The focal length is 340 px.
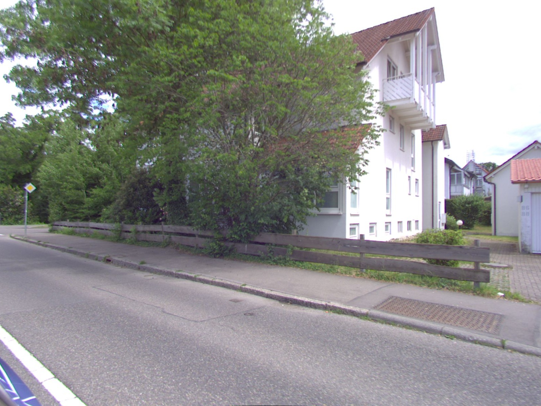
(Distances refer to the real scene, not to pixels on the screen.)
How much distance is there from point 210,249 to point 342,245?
440 cm

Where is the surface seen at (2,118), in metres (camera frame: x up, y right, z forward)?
(11.91, -38.97, 48.76)

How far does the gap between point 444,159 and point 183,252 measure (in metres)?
23.2

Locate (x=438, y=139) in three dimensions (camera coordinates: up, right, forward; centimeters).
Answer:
(439, 1193, 2402)

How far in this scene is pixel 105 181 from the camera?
2083cm

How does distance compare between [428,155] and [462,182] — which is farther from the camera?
[462,182]

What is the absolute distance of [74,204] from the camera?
22.0m

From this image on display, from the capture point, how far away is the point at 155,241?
12734 mm

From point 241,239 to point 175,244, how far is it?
3.41 metres

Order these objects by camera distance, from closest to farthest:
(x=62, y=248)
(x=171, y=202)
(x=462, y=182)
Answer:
(x=171, y=202), (x=62, y=248), (x=462, y=182)

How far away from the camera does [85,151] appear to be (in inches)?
914

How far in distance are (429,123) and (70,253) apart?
19.8m

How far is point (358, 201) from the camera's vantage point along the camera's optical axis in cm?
1388

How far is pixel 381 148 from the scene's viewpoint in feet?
53.6

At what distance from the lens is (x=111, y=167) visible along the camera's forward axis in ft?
73.9

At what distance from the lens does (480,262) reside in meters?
5.98

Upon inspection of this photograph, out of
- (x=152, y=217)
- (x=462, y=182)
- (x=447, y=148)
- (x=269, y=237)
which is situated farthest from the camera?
(x=462, y=182)

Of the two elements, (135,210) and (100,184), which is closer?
(135,210)

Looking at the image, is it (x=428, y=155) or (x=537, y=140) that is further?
(x=428, y=155)

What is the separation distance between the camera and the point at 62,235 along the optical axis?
63.4ft

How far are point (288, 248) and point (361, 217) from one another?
6.29 m

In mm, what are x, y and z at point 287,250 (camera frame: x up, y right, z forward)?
(-1185, 429, 8612)

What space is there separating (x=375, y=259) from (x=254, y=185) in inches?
167
